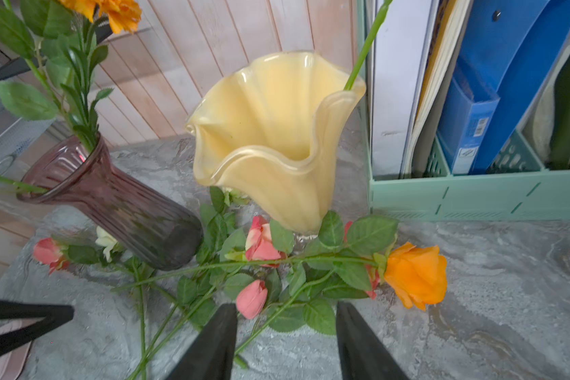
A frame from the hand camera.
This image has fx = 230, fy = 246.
After a horizontal flip of the picture, which one should I tell a viewer is the leftmost, the marble or the orange rose seen at (415, 273)?
[A] the orange rose [B] the marble
B

If the camera image is displayed rotated a half-turn, which side, right or left, would the orange rose seen at (415, 273) be on relative to the purple vase?
[A] left [B] right
A

One person says the purple vase is left of the marble in the camera view; another says right. Which word did the correct person use: right or left?
[A] right [B] left
B

If each object's y is its pixel distance from the top edge of the image, which is farther from zero, the marble or the purple vase?
[A] the marble [B] the purple vase
A

